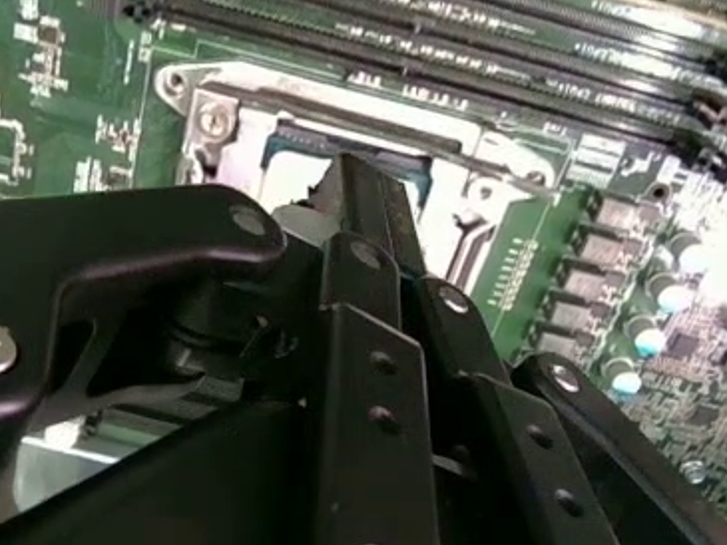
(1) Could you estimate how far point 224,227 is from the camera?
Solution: 11.0 centimeters
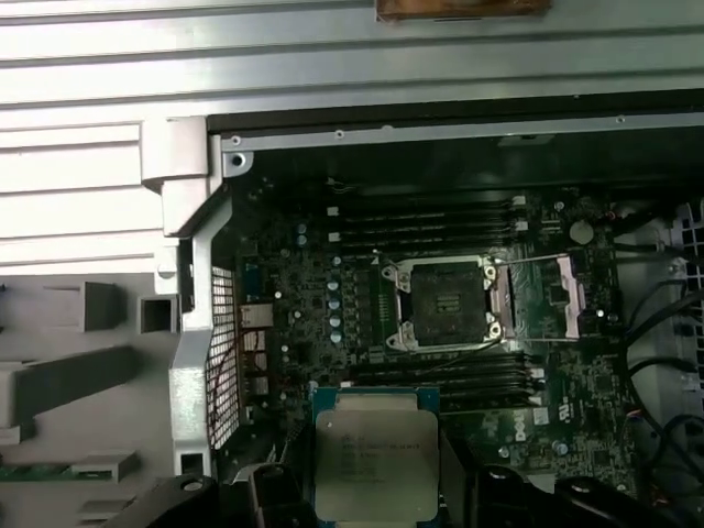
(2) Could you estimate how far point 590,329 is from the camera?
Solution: 35.3 centimeters
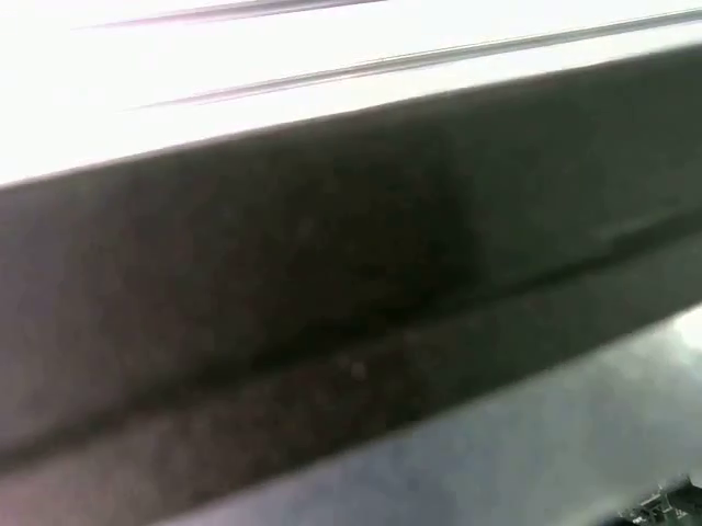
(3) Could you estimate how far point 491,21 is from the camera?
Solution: 22.3 centimeters
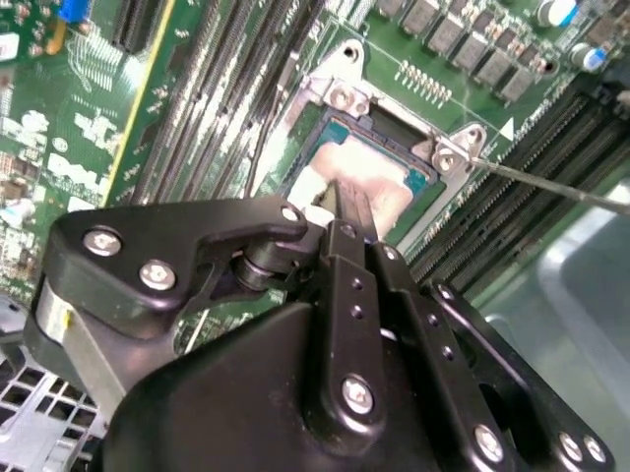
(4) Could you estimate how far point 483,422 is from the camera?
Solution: 7.2 centimeters
